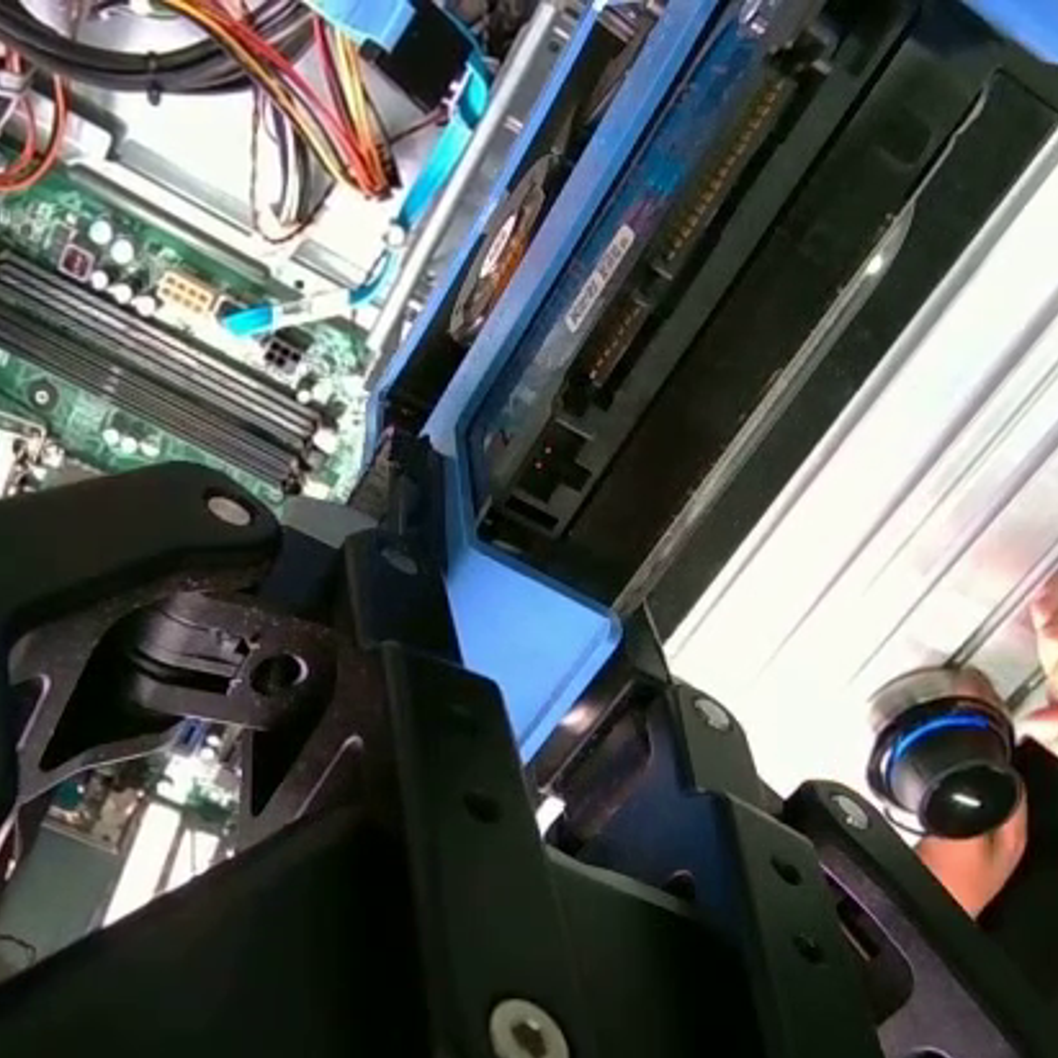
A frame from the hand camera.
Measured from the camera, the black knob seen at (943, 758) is 18 inches away.
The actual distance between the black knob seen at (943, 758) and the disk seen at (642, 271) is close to 15 inches.
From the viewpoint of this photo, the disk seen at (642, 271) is 5 inches away.
